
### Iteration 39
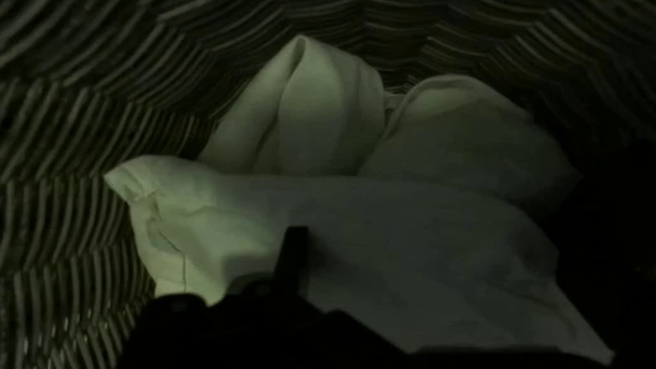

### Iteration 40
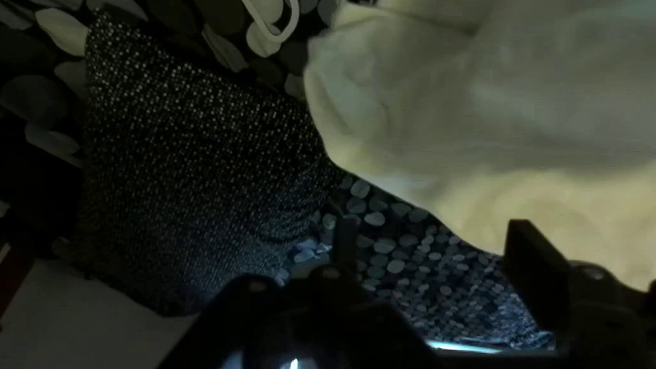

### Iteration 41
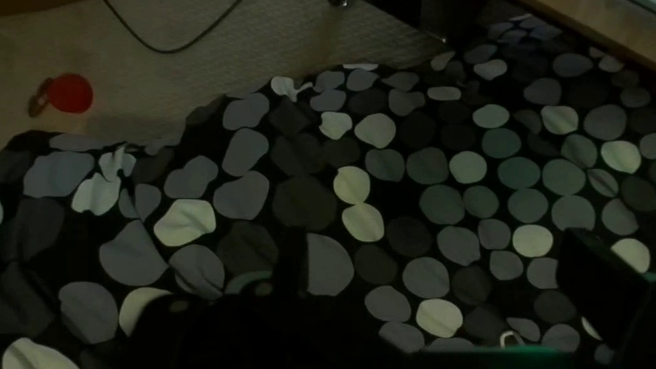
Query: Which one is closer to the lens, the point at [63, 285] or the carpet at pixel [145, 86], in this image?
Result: The point at [63, 285], I think.
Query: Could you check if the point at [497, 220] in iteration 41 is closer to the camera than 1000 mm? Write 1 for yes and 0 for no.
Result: 1
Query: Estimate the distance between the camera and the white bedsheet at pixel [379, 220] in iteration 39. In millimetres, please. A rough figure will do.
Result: About 155 mm from the camera.
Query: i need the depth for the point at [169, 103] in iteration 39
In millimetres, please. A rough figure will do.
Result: That's 176 mm.
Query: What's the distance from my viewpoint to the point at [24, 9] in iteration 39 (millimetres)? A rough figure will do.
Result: Close to 102 mm.
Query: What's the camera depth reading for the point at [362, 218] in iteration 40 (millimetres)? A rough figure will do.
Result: Maybe 987 mm.
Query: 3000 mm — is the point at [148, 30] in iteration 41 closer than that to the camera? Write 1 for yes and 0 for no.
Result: 1
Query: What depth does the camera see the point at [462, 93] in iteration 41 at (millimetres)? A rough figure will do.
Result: Around 600 mm.
